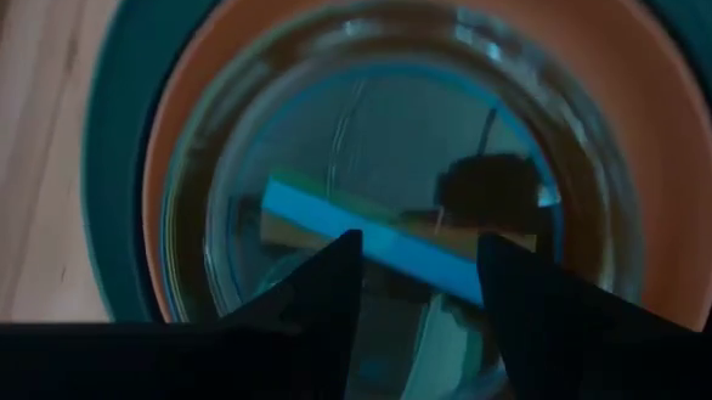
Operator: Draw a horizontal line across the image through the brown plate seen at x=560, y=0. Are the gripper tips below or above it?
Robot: below
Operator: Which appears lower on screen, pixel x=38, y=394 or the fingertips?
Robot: pixel x=38, y=394
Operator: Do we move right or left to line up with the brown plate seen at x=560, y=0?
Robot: right
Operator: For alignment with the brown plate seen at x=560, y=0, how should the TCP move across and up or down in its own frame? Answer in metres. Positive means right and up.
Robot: 0.04, 0.07
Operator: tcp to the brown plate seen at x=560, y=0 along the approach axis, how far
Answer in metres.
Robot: 0.04
